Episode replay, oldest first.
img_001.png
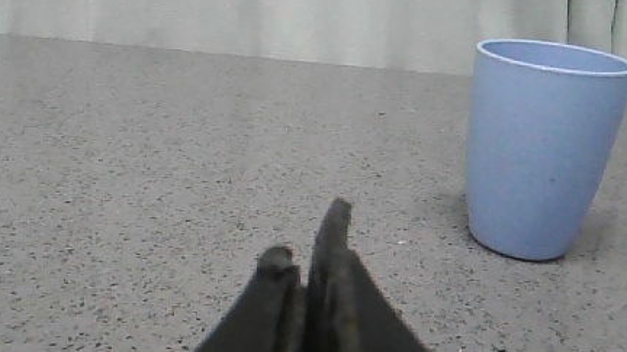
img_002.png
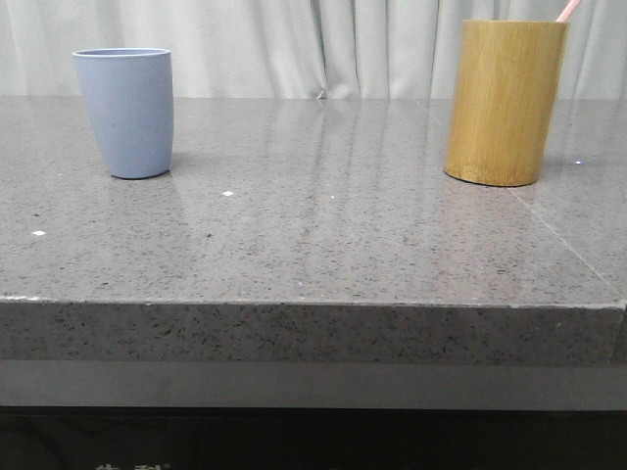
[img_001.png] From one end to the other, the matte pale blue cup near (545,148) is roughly 12.2 cm.
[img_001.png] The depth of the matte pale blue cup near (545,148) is 34.3 cm.
